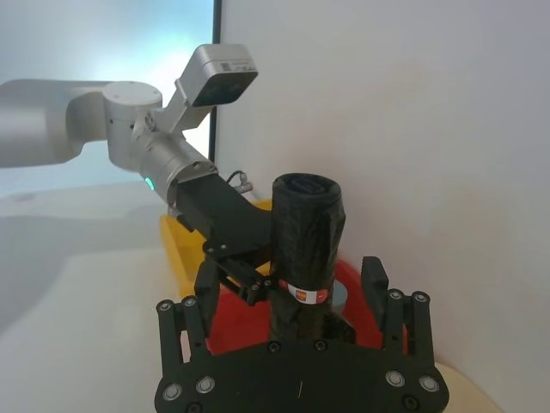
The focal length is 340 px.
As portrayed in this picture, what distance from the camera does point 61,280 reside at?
0.509 metres

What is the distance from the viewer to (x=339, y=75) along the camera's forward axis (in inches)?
18.51

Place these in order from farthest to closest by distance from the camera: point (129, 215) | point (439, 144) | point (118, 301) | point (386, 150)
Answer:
1. point (129, 215)
2. point (118, 301)
3. point (386, 150)
4. point (439, 144)

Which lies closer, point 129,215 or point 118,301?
point 118,301

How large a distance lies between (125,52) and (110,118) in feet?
1.969

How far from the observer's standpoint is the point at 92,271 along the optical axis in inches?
20.87

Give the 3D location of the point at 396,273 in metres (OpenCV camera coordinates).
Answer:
(0.150, 0.083, 0.421)

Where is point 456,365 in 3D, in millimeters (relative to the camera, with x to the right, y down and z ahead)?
(190, 168, 353)

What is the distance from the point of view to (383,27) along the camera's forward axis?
0.388 meters

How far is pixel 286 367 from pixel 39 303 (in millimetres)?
503

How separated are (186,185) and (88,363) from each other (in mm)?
278

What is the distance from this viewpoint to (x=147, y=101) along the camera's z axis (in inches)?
12.55

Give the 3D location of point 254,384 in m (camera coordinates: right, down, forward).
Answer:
(-0.007, 0.053, 0.100)

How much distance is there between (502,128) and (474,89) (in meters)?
0.046

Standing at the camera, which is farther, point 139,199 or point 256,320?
point 139,199

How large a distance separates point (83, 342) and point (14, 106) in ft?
0.958

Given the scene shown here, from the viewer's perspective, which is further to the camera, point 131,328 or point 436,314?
point 131,328

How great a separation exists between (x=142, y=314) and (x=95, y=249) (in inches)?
6.85

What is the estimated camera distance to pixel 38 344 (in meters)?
0.419

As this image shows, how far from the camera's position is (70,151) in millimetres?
333

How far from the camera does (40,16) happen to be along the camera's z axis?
0.726 meters

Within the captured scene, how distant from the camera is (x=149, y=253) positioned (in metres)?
0.575

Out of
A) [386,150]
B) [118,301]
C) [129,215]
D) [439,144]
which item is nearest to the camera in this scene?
[439,144]
